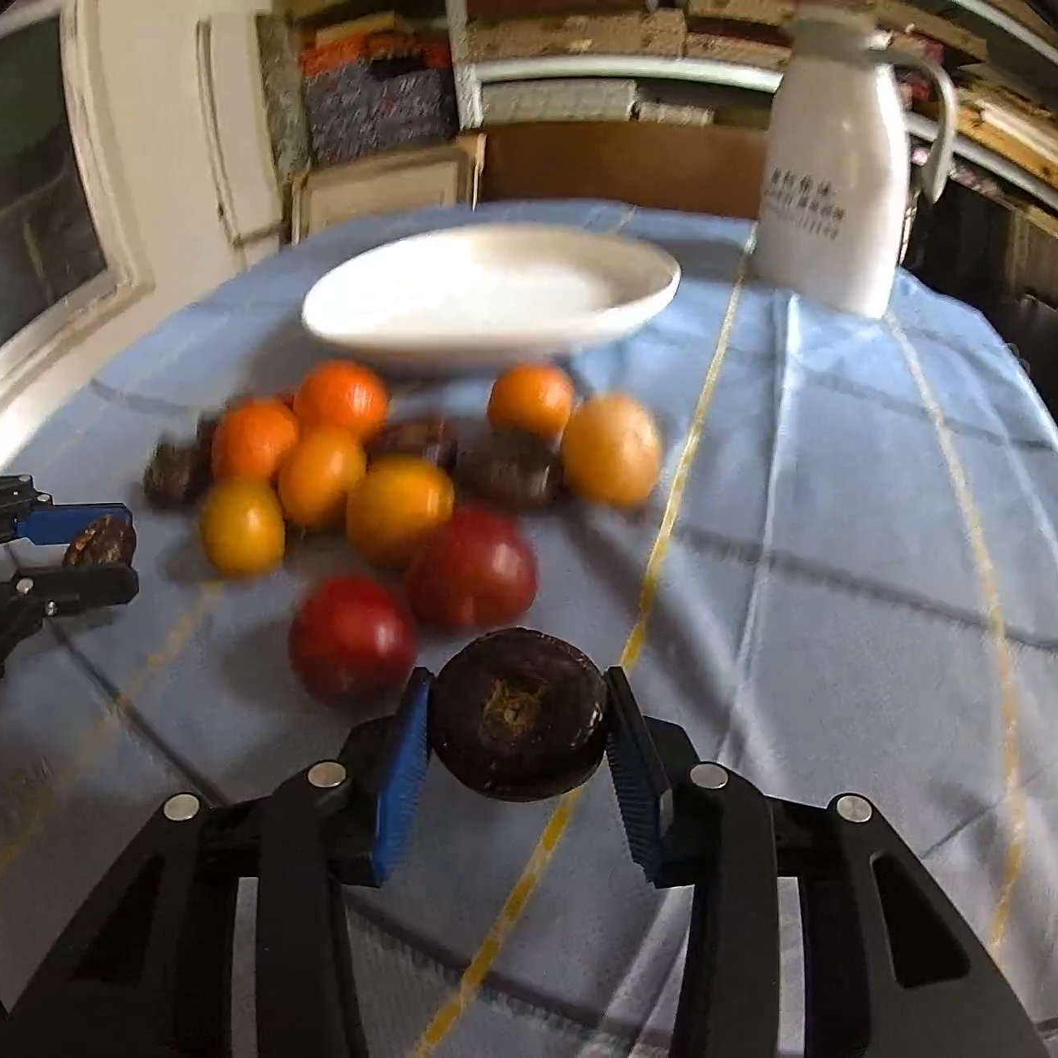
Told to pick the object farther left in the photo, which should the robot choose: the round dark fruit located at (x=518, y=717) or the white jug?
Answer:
the round dark fruit
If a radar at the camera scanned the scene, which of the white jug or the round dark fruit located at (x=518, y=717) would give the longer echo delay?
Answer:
the white jug
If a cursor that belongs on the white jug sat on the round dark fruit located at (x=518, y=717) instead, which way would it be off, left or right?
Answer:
left
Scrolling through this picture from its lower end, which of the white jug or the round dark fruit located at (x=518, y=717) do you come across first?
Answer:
the round dark fruit
